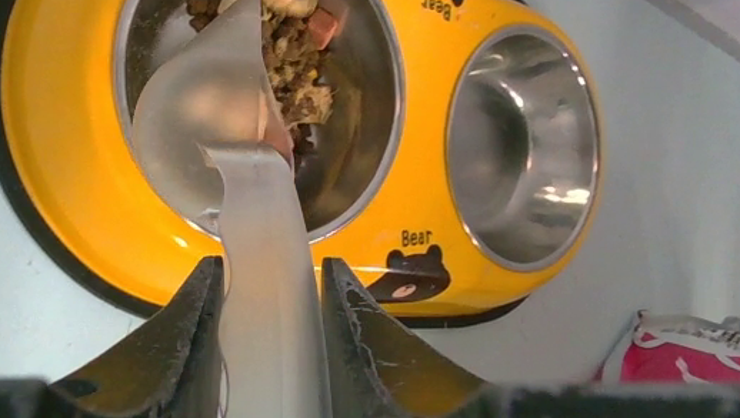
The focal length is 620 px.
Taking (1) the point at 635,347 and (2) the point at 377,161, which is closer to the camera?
(2) the point at 377,161

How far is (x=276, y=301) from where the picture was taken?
13.5 cm

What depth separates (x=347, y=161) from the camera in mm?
297

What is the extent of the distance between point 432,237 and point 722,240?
429mm

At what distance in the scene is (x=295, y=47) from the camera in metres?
0.274

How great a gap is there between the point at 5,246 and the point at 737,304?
0.658m

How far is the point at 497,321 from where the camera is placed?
420 millimetres

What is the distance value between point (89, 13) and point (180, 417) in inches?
7.51

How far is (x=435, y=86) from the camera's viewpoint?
31.2 centimetres

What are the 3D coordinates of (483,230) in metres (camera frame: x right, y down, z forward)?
(0.067, 0.013, 0.383)

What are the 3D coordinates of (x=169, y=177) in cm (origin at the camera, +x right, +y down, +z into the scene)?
(-6.0, -0.9, 17.6)

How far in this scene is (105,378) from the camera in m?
0.073

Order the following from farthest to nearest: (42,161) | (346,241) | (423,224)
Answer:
(423,224) > (346,241) > (42,161)

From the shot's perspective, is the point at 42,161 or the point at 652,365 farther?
the point at 652,365

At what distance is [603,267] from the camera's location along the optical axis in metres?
0.497

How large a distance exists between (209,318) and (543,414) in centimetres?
7.6

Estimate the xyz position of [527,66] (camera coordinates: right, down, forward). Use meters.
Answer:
(0.094, -0.086, 0.384)

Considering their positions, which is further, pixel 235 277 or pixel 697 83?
pixel 697 83

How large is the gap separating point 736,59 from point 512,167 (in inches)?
15.25

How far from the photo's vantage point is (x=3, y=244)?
226mm

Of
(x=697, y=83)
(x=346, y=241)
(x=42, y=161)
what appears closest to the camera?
(x=42, y=161)

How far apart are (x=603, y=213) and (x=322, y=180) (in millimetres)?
285

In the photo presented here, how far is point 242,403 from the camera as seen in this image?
0.120m
